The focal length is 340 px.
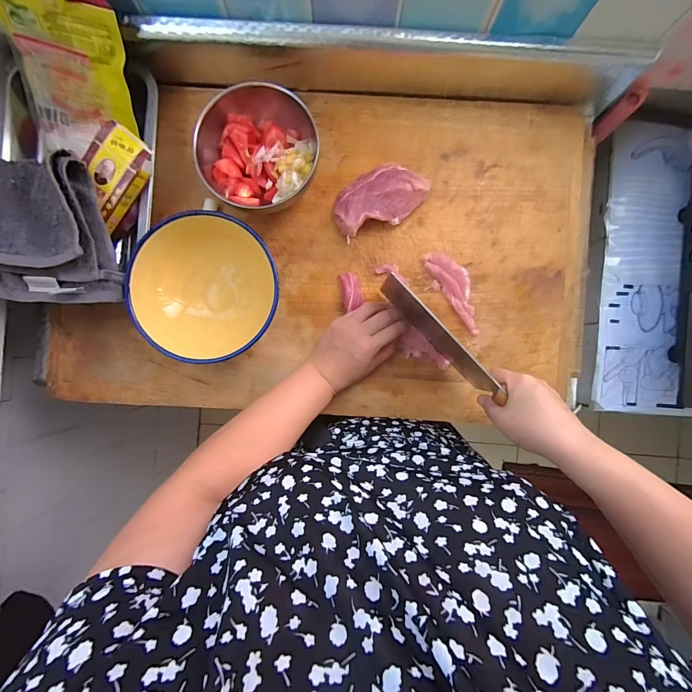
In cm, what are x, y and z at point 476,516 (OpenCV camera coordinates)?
(8.9, 11.6, 23.6)

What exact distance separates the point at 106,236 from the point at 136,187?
6.9 cm

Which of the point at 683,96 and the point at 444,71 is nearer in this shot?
the point at 444,71

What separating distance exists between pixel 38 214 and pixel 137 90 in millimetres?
193

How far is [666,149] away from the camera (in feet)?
1.947

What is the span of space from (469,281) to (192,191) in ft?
1.317

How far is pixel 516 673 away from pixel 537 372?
0.389 m

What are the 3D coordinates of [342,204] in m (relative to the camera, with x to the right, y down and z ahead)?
(-0.005, -0.187, 0.455)

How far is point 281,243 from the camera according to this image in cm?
47.4

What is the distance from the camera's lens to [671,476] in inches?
53.24

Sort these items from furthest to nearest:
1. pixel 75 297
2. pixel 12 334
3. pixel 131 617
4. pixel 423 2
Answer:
pixel 12 334, pixel 75 297, pixel 423 2, pixel 131 617

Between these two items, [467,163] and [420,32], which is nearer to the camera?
[420,32]

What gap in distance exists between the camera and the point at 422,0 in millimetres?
371

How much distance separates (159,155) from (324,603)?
21.16 inches

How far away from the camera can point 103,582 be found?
0.721ft

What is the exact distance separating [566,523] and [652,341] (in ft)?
1.743

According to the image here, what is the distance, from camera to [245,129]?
429 millimetres

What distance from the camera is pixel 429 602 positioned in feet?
0.600

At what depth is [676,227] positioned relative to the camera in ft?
1.927

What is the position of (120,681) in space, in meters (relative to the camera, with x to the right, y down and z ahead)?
(-0.103, 0.153, 0.157)

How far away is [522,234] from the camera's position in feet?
1.558

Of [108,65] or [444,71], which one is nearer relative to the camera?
[108,65]

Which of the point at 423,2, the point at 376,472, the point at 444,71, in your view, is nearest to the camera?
the point at 376,472
